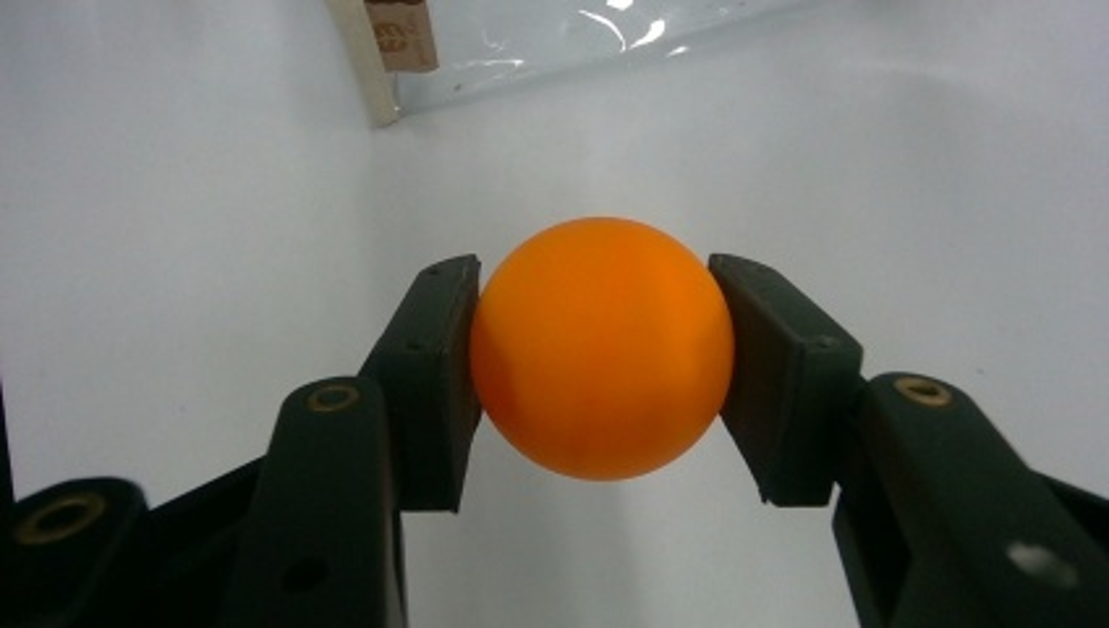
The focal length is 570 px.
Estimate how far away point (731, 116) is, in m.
0.21
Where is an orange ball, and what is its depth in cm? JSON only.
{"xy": [602, 346], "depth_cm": 8.3}
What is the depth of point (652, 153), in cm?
20.9
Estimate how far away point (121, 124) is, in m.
0.22
